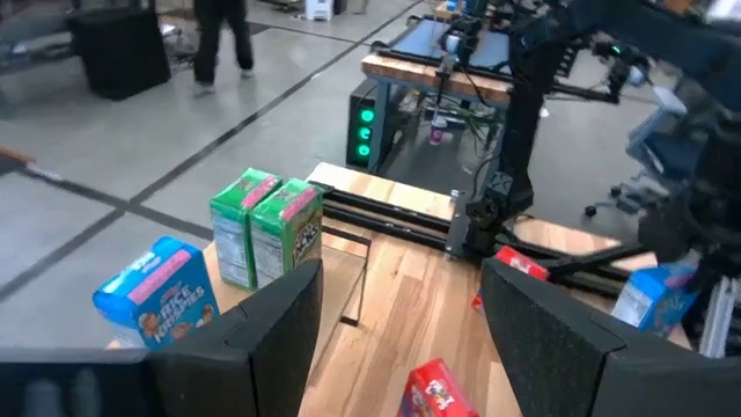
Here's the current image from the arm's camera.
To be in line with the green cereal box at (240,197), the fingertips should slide six inches to the left.
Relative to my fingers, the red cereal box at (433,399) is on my right.
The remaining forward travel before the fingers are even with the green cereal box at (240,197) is ten inches.
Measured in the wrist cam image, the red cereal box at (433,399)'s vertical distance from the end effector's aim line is ten inches down.
